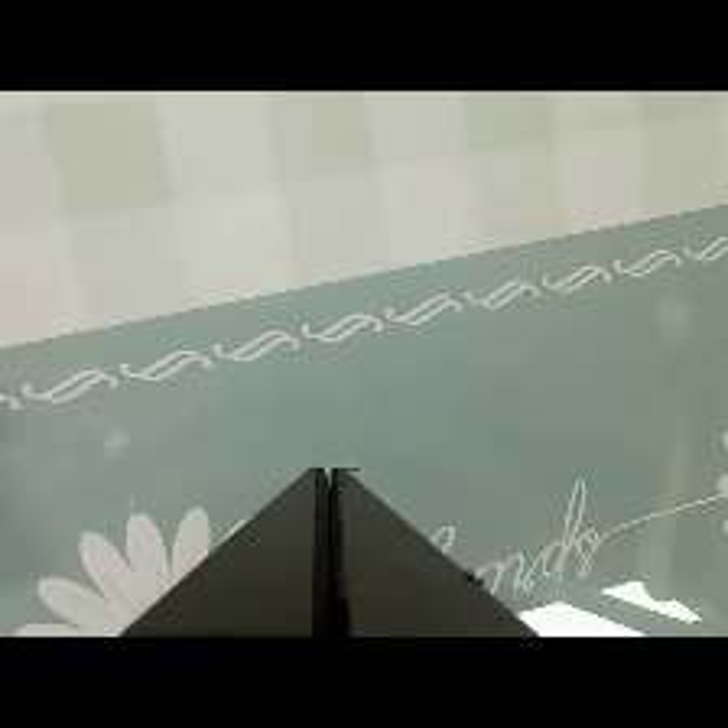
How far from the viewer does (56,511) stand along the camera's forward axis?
28.0cm

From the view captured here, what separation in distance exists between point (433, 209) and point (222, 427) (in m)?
0.115

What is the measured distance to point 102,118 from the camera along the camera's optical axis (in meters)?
0.263

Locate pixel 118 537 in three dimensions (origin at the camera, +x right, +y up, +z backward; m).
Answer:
(-0.081, -0.060, -0.287)

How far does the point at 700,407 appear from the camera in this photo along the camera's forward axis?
347 millimetres

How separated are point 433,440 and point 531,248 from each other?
86 millimetres

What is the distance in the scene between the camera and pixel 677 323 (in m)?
0.337

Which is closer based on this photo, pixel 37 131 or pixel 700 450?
pixel 37 131

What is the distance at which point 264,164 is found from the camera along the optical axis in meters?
0.279

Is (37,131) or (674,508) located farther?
(674,508)

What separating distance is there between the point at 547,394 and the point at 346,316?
0.094m

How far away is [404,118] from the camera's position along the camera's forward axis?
0.289 meters

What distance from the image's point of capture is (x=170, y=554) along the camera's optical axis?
0.293 meters

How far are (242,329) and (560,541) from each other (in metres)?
0.166

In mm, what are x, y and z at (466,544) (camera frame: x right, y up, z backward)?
(53, -70, -324)

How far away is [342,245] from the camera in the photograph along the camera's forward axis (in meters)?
0.291

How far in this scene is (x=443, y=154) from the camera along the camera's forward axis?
29.6 cm

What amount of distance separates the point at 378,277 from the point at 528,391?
80 millimetres

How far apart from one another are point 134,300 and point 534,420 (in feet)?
0.548

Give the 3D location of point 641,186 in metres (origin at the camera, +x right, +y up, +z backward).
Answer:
(0.124, 0.078, -0.321)
